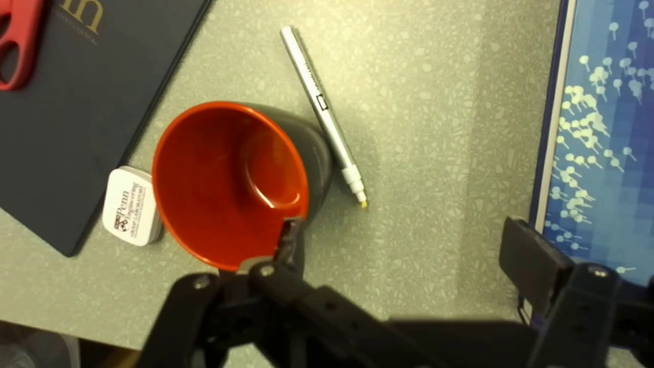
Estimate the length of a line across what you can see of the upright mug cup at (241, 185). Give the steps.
Actual size ≈ 8.9 cm
Opposite edges: (157, 146), (311, 218)
Size in the image = sqrt((311 - 157)^2 + (218 - 146)^2) = 170 px
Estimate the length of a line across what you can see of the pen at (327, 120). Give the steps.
Actual size ≈ 13.0 cm
Opposite edges: (286, 26), (365, 206)
Size in the image = sqrt((365 - 286)^2 + (206 - 26)^2) = 197 px
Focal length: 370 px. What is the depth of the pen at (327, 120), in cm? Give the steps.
Depth = focal length * actual size / size in the image = 370 * 13.0 / 197 = 24.4 cm
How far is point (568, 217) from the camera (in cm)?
19.5
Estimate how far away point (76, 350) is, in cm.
111.7
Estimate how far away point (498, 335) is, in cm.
9.0
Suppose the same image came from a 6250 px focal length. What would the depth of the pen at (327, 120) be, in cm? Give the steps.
Depth = focal length * actual size / size in the image = 6250 * 13.0 / 197 = 412.4 cm
